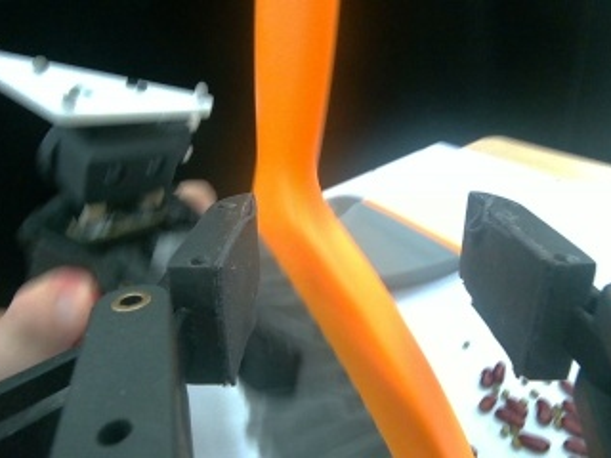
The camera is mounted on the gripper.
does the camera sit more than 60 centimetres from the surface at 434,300 Nope
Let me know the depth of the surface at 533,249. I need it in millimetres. Approximately 76 millimetres.
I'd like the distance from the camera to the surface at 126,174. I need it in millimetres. Roughly 184 millimetres from the viewpoint.
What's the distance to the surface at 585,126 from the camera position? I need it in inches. Approximately 51 inches.
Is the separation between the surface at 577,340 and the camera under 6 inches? Yep
